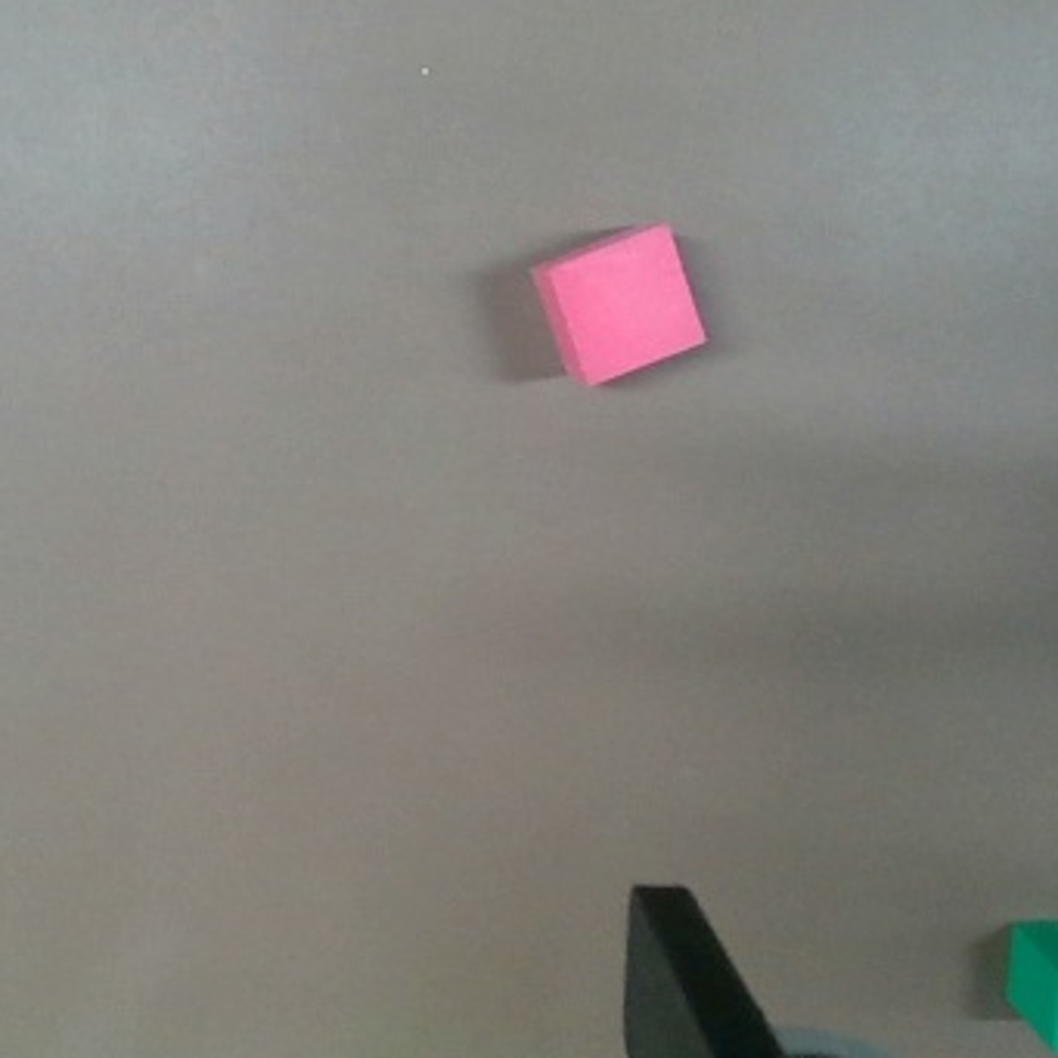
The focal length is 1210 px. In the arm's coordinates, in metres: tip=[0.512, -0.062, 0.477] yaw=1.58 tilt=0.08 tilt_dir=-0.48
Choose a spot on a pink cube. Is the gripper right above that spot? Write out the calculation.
Pink cube: pixel (612, 296)
Going straight down, the gripper lands at: (363, 474)
Offset right in the picture ≈ 0.120 m
Offset up in the picture ≈ 0.090 m
Picture right, in the arm's axes = (cos(yaw), sin(yaw)) = (cos(1.58), sin(1.58)) = (-0.009, 1.000)
Picture up, in the arm's axes = (-sin(yaw), cos(yaw)) = (-1.000, -0.009)
Move = offset right * picture right + offset up * picture up = 0.120 * (-0.009, 1.000) + 0.090 * (-1.000, -0.009) = (-0.091, 0.119) m
New position = tip + move = (0.512, -0.062) + (-0.091, 0.119) = (0.421, 0.057) m
Length of the move = sqrt((-0.091)^2 + 0.119^2) = 0.150 m
Lined up (within 0.02 m)? 0.150 >= 0.02, so no
